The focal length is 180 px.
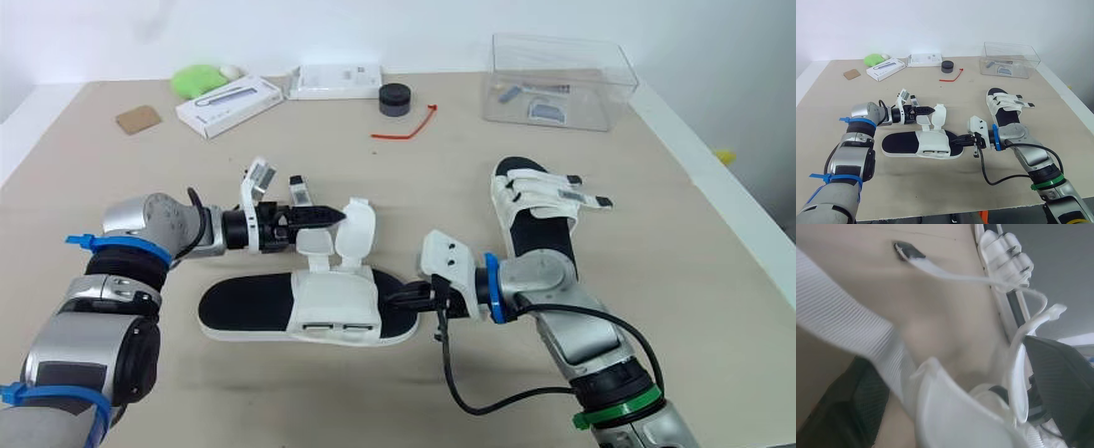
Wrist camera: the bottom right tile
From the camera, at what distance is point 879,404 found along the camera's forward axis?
0.231 ft

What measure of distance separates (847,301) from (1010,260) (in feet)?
0.981

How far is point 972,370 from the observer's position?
0.179 metres

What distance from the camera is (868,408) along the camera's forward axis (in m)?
0.065

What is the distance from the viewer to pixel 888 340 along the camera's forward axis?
0.075m

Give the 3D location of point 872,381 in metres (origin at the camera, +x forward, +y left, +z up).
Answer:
(0.067, 0.027, -0.017)

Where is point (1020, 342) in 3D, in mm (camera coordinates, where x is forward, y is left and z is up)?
(96, -39, -4)

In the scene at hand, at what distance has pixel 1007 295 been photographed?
31.7 centimetres

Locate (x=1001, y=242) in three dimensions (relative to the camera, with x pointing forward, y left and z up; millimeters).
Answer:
(306, -91, 154)

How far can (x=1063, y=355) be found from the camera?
2.68 inches

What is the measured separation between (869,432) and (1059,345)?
8.1 cm

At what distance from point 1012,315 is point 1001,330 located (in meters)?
0.036

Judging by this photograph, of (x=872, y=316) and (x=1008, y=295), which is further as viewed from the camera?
(x=1008, y=295)

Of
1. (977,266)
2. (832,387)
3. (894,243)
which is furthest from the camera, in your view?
(977,266)

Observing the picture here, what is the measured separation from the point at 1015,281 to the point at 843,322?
1.002 feet

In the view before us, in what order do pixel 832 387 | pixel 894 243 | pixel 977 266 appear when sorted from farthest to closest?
1. pixel 977 266
2. pixel 894 243
3. pixel 832 387

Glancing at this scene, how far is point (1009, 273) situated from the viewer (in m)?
0.314

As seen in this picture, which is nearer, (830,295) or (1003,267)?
(830,295)

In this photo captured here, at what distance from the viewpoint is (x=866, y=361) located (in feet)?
0.217

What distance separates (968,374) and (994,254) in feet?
0.750

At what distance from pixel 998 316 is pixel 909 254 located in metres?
0.223

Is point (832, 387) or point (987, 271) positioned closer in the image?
point (832, 387)

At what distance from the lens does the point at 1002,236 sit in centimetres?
31.0
